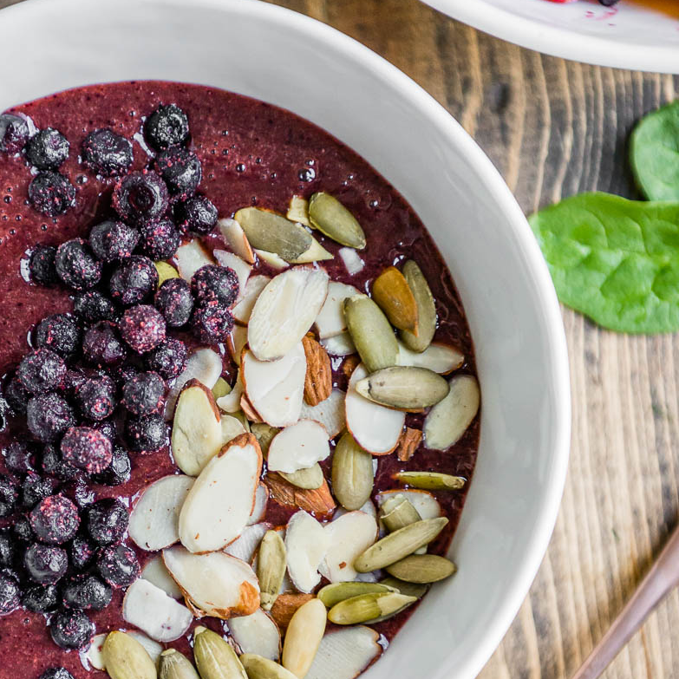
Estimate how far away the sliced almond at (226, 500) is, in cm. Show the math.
Opposite edges: (253, 435), (195, 553)
Real span ≈ 2.5 cm
Span in pixels = sqrt((253 - 195)^2 + (553 - 435)^2) = 131 px
Focal length ≈ 2320 px
Depth = focal length * real span / span in pixels = 2320 * 2.5 / 131 = 44.3 cm
